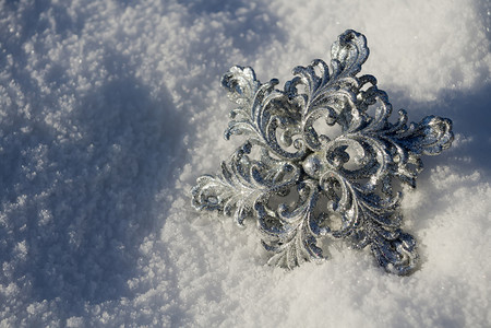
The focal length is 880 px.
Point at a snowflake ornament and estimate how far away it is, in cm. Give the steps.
Location: (321, 161)
Edges: (225, 137), (415, 176)
Span in pixels = √((415 - 225)² + (176 - 137)²) = 194 px
Actual span ≈ 8.6 cm
Depth = focal length × actual span / span in pixels = 880 × 8.6 / 194 = 39.0 cm
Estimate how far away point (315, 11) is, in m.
0.444
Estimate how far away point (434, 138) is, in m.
0.380
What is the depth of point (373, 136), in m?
0.381
